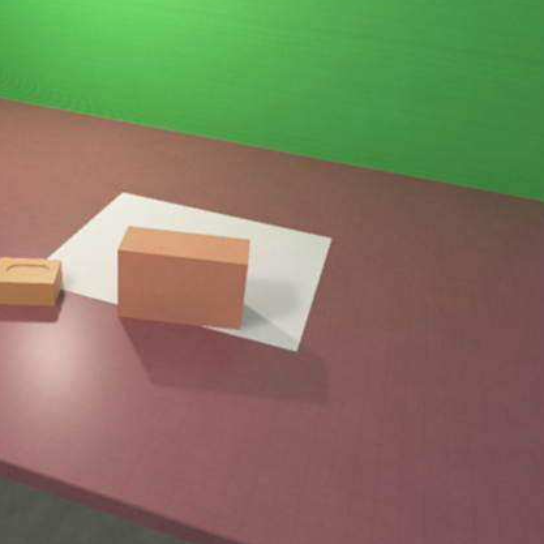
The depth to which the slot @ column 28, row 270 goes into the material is 3 millimeters.
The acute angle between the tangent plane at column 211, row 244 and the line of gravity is 90°.
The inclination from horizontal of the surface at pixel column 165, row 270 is 90°.
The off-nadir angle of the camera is 58°.
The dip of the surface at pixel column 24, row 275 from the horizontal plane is 5°.
